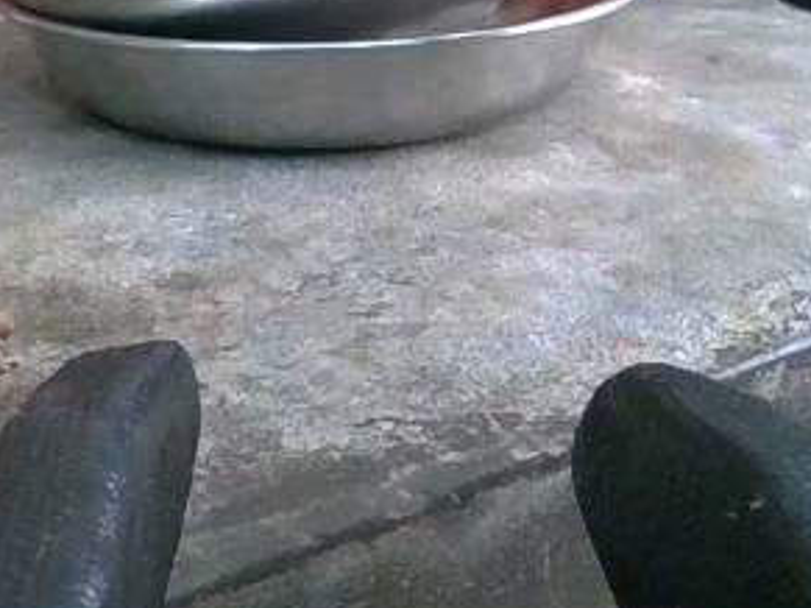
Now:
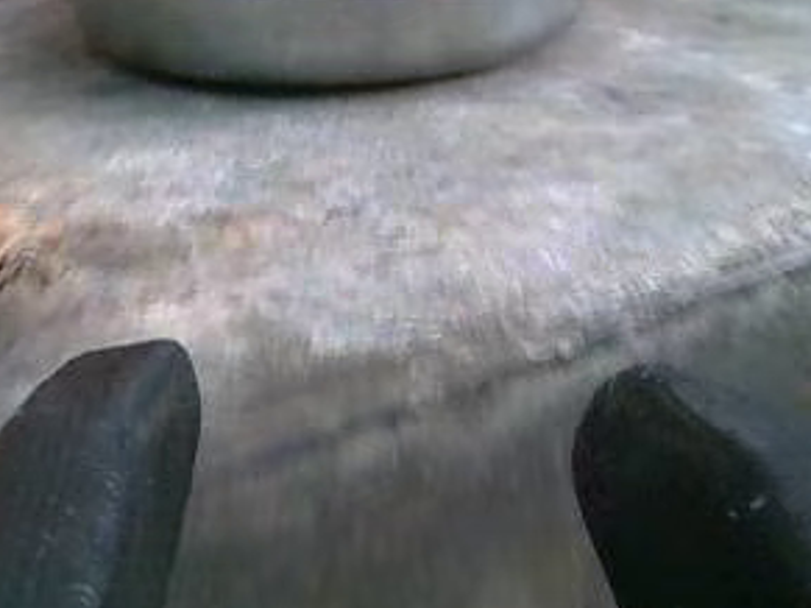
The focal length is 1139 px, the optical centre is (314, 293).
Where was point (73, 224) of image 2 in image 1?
[30, 287]
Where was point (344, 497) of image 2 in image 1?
out of view
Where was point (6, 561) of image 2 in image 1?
on the gripper
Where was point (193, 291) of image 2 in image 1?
hidden
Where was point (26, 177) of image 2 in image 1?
out of view
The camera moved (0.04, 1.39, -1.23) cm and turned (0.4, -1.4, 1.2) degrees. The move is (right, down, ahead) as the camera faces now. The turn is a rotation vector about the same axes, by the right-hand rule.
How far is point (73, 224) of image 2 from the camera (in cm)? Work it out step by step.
In image 1: (30, 287)
Lens distortion: small
With the camera's turn undone = (30, 287) rotated by (-0.4, 1.4, -1.2) degrees = (59, 301)
Shift in y = 301 − 224 = 77 px
Pixels from centre = 301 − 293 = 8 px
Depth = (focal length × move down − pixels from centre × move ahead) / shift = (1139 × 1.39 − 8 × (-1.23)) / 77 = (1583.21 − (-9.84)) / 77 = 1593.05 / 77 = 20.7 cm
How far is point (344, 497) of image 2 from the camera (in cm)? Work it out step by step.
In image 1: out of view, so can't triangulate
Estimated depth ≈ 15.6 cm
